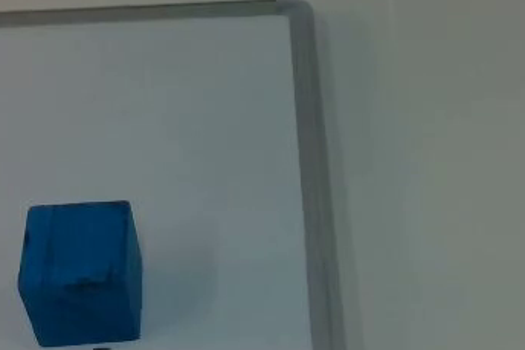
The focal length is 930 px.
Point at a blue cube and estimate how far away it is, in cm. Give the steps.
Pixel: (83, 272)
Edge pixels: (76, 204), (82, 344)
Size in the image = √((82 − 76)² + (344 − 204)²) = 140 px
Physical size ≈ 6.7 cm
Distance from the camera = focal length × physical size / size in the image = 930 × 6.7 / 140 = 44.5 cm
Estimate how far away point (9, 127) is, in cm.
56.2
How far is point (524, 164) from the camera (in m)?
0.53
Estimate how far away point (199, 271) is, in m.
0.48
